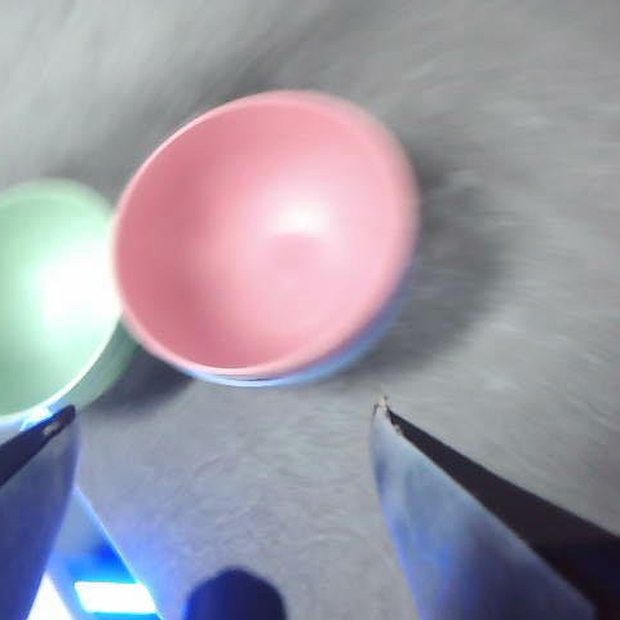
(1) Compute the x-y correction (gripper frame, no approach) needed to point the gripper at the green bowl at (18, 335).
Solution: 0.141 m left, 0.089 m down
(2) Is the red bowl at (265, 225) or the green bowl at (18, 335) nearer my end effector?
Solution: the red bowl
